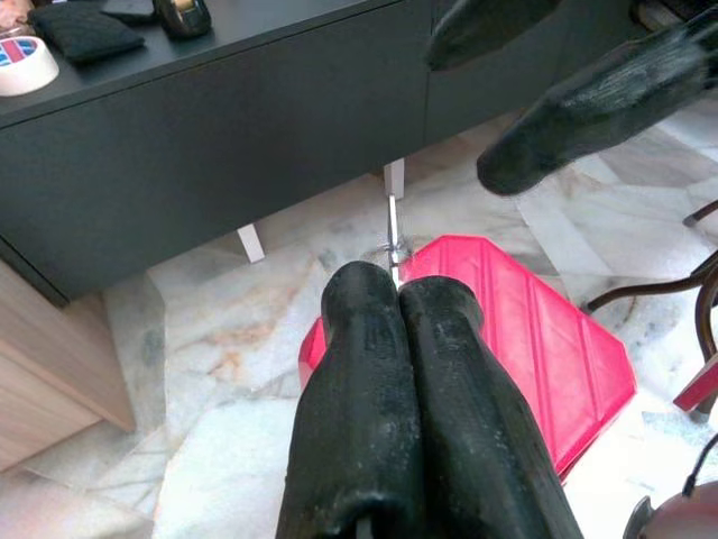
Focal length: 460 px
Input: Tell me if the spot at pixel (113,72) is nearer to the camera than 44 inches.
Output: yep
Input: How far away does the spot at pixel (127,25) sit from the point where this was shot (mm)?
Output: The depth is 686 millimeters.
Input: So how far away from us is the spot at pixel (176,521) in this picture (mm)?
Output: 782 millimeters, roughly.
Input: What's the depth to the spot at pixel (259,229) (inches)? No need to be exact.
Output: It's 47 inches away.
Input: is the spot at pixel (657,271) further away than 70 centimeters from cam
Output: yep
